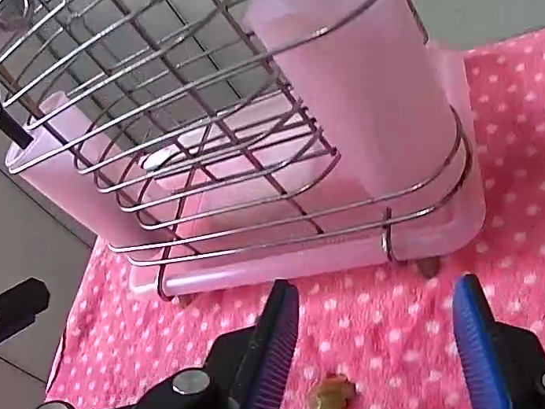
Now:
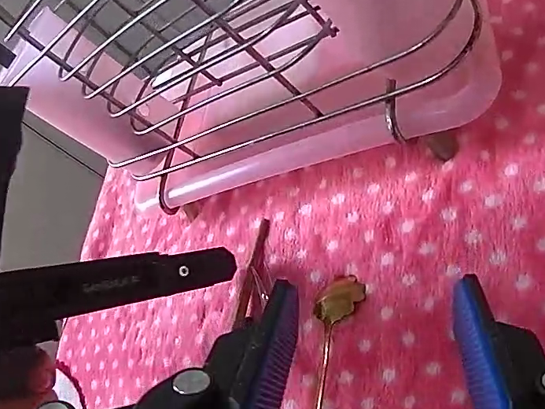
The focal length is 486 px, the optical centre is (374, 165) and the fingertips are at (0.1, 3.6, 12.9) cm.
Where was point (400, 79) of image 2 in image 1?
[396, 208]
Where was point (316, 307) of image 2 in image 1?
[310, 401]
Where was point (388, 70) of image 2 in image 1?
[388, 202]
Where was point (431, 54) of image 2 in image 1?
[427, 192]
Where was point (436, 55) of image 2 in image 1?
[431, 193]
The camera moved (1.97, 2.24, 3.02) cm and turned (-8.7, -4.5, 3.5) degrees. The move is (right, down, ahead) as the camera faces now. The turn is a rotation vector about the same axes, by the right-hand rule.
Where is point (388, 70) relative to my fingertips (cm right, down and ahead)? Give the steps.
In image 1: (388, 202)
Lens distortion: small
Without the rotation = (388, 202) rotated by (8.7, 4.5, -3.5) degrees = (426, 126)
Parallax in y = 126 - 70 = 56 px
Pixels from centre = 126 - 165 = -39 px
Depth = (focal length * move down - pixels from centre * move ahead) / parallax = (486 * 2.24 - (-39) * 3.02) / 56 = (1088.64 - (-117.78)) / 56 = 1206.42 / 56 = 21.5 cm
Right of the camera = (x - centre x) * depth / focal length = (388 - 374) * 21.5 / 486 = 0.6 cm
Down from the camera = (y - centre y) * depth / focal length = (70 - 165) * 21.5 / 486 = -4.2 cm
From the fingertips = (right, down, depth) - fingertips = (0.6, -4.2, 21.5) - (0.1, 3.6, 12.9) = (0.5, -7.8, 8.6) cm
Would the fingertips close on that exact spot? no
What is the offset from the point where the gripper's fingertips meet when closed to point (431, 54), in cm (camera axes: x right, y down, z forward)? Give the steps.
In image 1: (427, 192)
Lens distortion: small
Without the rotation = (427, 192) rotated by (8.7, 4.5, -3.5) degrees = (466, 113)
Parallax in y = 113 - 54 = 59 px
Pixels from centre = 113 - 165 = -52 px
Depth = (focal length * move down - pixels from centre * move ahead) / parallax = (486 * 2.24 - (-52) * 3.02) / 59 = (1088.64 - (-157.04)) / 59 = 1245.68 / 59 = 21.1 cm
Right of the camera = (x - centre x) * depth / focal length = (431 - 374) * 21.1 / 486 = 2.5 cm
Down from the camera = (y - centre y) * depth / focal length = (54 - 165) * 21.1 / 486 = -4.8 cm
From the fingertips = (right, down, depth) - fingertips = (2.5, -4.8, 21.1) - (0.1, 3.6, 12.9) = (2.4, -8.4, 8.2) cm
Would the fingertips close on that exact spot? no
